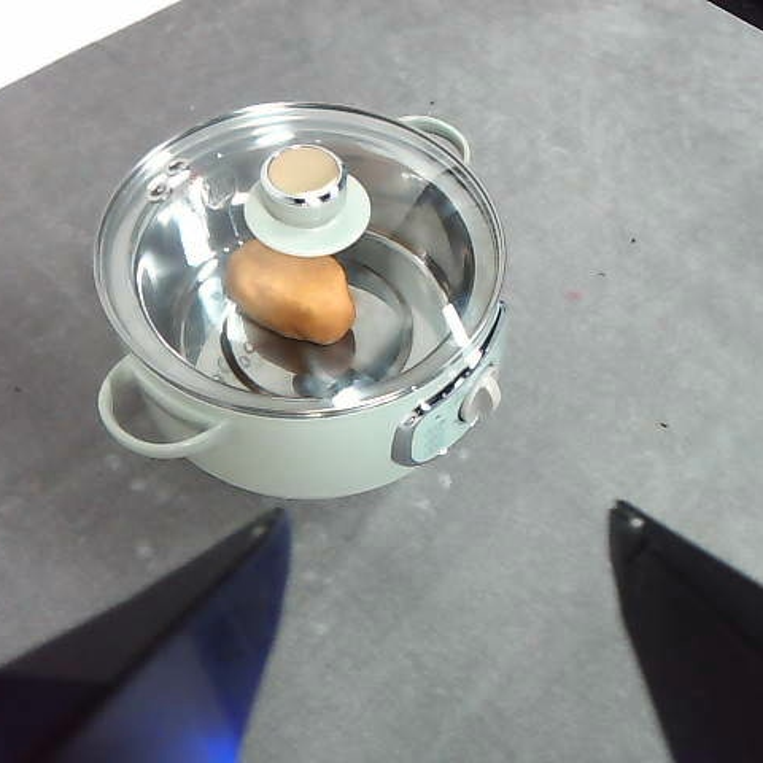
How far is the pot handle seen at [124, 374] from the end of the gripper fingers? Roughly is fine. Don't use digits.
three hundred twenty-five millimetres
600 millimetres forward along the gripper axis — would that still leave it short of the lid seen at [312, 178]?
no
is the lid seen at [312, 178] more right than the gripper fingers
no
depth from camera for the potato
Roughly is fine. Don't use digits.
four hundred seventy-four millimetres
